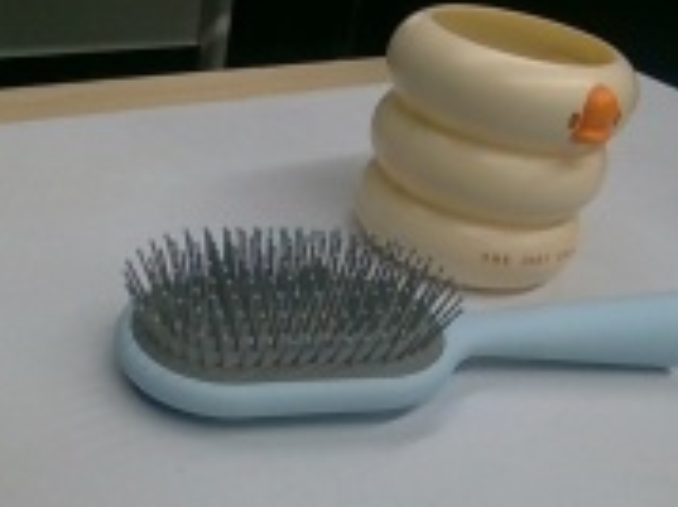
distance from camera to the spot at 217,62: 203.6 centimeters
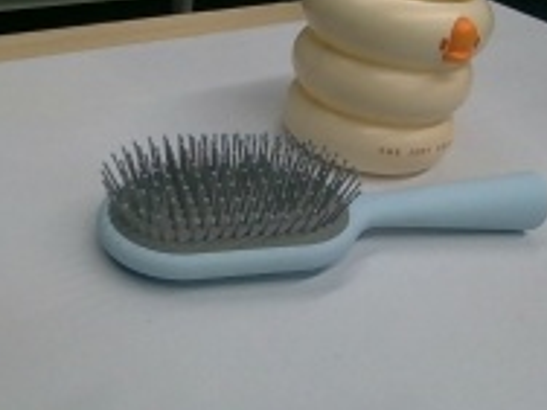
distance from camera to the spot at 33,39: 50.6 centimeters
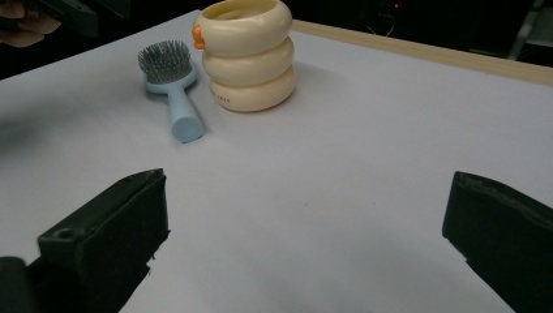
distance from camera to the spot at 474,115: 27.5 centimeters
